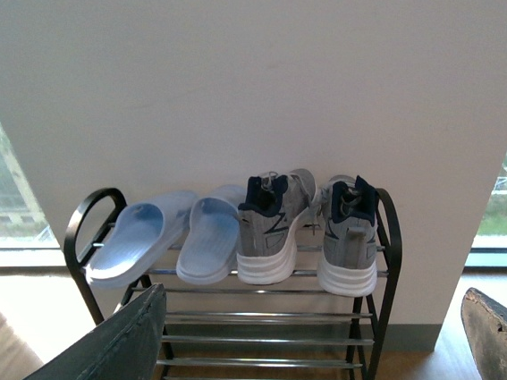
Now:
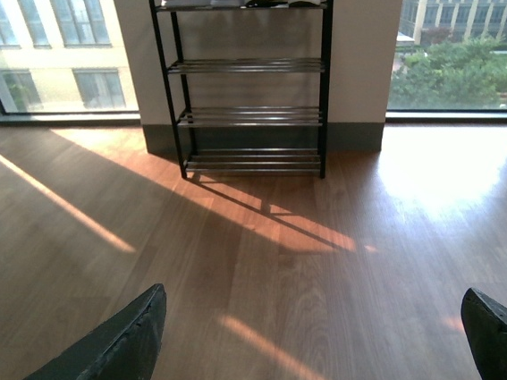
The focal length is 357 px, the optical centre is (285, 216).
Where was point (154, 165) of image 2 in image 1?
hidden
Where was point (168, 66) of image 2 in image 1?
hidden
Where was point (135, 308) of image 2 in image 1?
on the gripper
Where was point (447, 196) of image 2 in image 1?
hidden
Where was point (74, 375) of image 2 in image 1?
on the gripper
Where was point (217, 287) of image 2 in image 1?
hidden
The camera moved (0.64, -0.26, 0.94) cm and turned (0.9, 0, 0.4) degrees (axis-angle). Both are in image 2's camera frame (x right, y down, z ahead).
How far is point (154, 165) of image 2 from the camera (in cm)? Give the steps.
Match in image 1: hidden, so can't triangulate
Depth by eye ~ 130.6 cm
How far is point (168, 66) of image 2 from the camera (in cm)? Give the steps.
Match in image 1: hidden, so can't triangulate
Depth by eye ~ 119.6 cm
